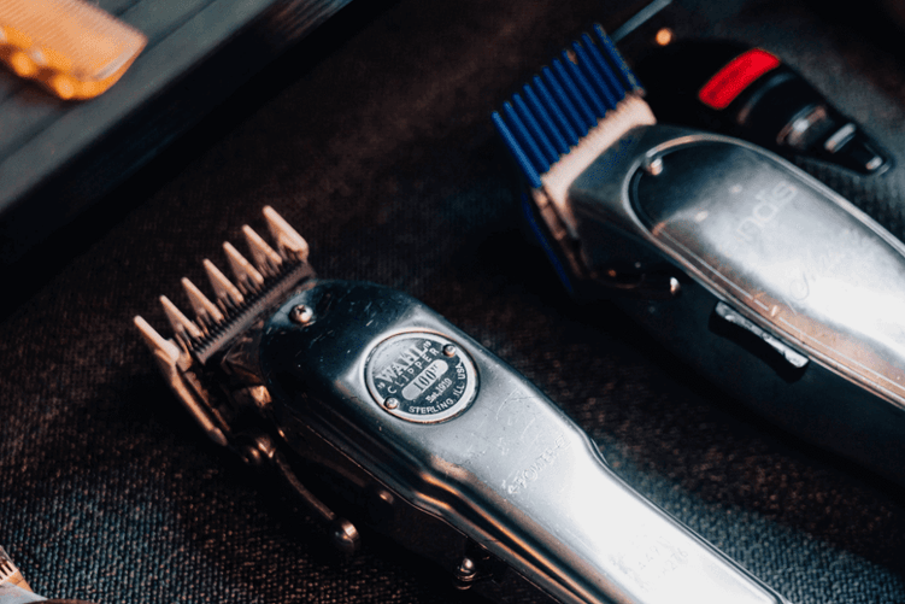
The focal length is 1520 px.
Q: Grasp planning: width of the round metal badge seen at (421, 376)?
A: 0.9 in
Q: Estimate depth: the chrome hair clipper seen at (482, 486).
A: 12.6 in
Q: what is distance of the round metal badge seen at (421, 376) to the camera
A: 13.0 in
